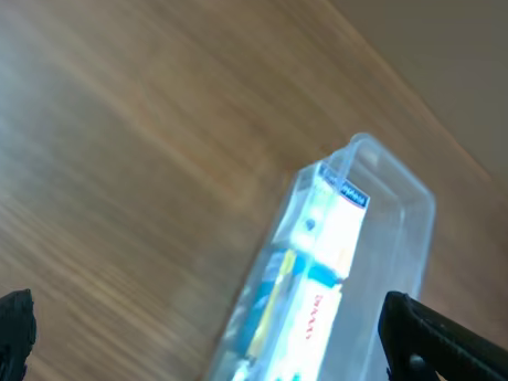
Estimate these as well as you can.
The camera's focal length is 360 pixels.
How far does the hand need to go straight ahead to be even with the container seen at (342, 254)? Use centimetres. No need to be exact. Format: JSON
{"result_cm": 24}
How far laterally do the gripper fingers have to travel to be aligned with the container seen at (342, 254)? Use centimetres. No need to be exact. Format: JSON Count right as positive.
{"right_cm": 14}
